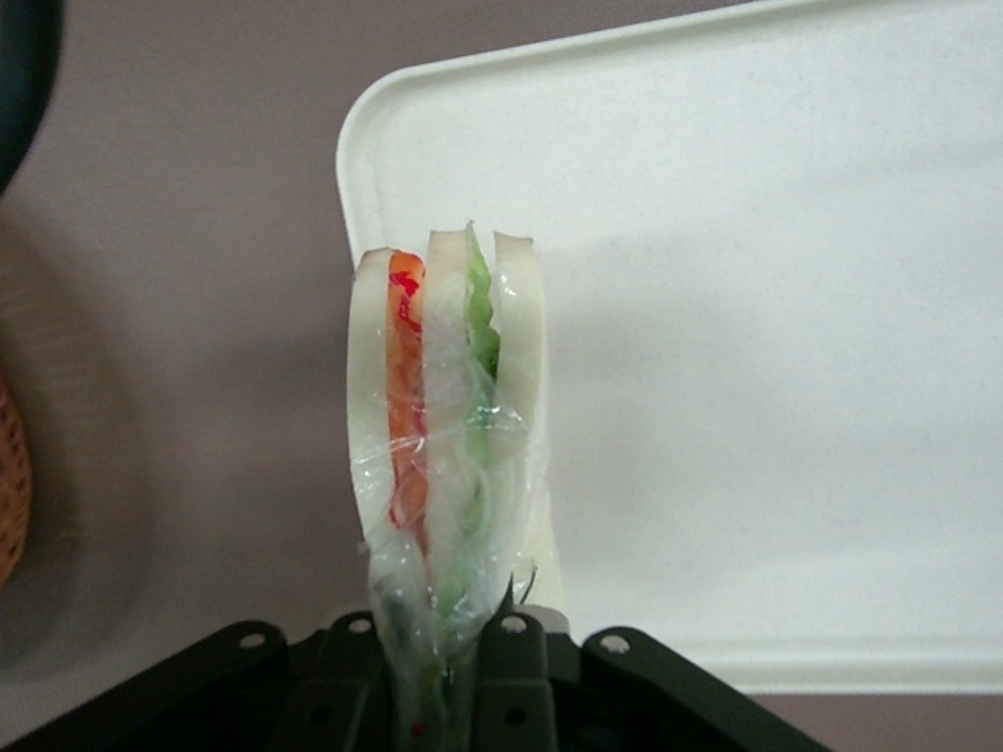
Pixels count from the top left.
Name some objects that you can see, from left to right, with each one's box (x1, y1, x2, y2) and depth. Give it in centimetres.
1. brown wicker basket: [0, 376, 31, 586], 26.4 cm
2. white tray: [339, 0, 1003, 691], 22.1 cm

